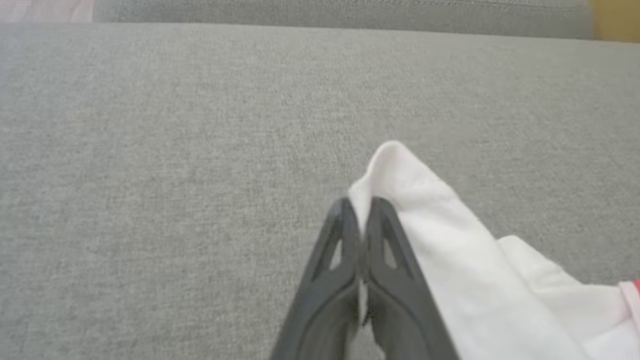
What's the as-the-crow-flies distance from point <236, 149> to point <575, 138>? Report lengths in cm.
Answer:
~17.0 cm
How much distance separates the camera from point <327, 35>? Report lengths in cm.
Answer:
~29.0 cm
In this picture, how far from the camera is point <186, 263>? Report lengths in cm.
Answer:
~15.4 cm
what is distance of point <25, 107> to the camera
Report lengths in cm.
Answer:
~20.7 cm
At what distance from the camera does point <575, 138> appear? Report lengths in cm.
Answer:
~22.0 cm
